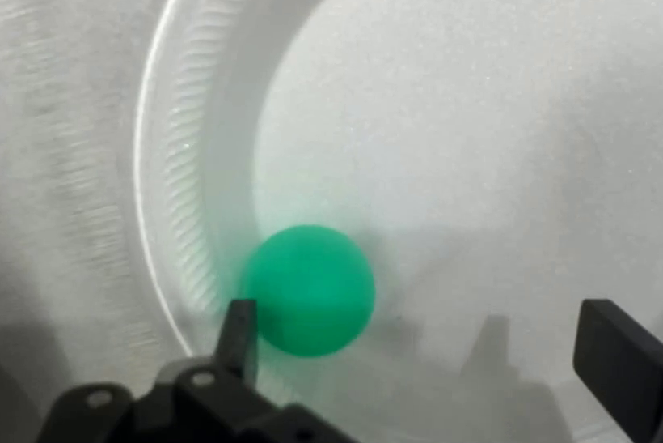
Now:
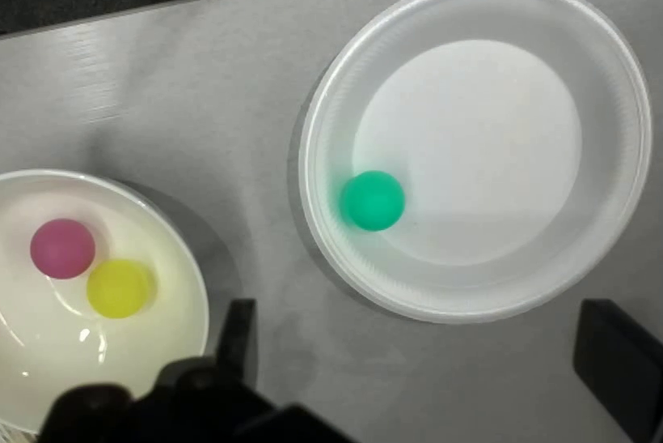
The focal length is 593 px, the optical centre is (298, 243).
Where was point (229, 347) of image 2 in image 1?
on the gripper
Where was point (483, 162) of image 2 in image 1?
[535, 189]
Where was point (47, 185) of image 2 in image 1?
out of view
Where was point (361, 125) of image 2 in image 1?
[264, 132]
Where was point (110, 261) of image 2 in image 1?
out of view
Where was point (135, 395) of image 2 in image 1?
on the gripper
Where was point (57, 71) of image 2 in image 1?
out of view
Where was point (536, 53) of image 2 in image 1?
out of view
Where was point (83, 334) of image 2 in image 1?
out of view
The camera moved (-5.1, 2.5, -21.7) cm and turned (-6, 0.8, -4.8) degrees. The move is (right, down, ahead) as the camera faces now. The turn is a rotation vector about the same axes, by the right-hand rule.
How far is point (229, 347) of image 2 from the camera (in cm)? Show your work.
Same point in image 1: it moves with the camera, so can't triangulate
Estimated depth ≈ 13.0 cm
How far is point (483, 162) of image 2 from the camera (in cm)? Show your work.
Same point in image 1: (535, 189)
Lens distortion: small
Without the rotation = (535, 189) rotated by (6, -0.8, 4.8) degrees = (535, 146)
Parallax in x = 535 − 483 = 52 px
Pixels from centre = 535 − 298 = 237 px
Depth = (focal length × move right − pixels from centre × move ahead) ÷ parallax = (593 × (-5.1) − 237 × (-21.7)) ÷ 52 = (-3024.3 − (-5142.9)) ÷ 52 = 2118.6 ÷ 52 = 40.7 cm
